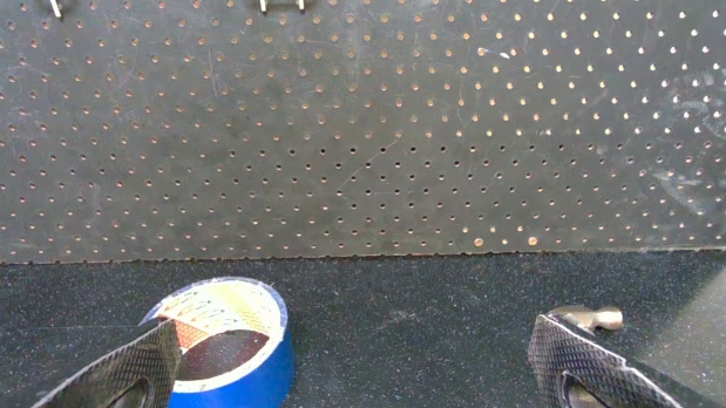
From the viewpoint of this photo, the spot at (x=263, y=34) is 298 mm away.
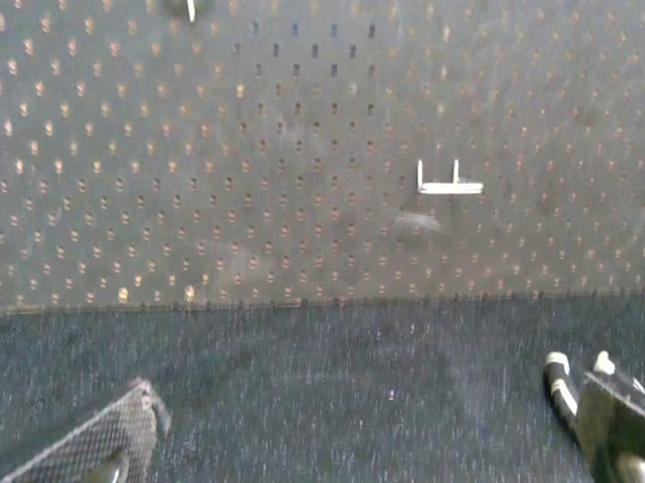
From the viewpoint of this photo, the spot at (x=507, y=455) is 248 mm away.
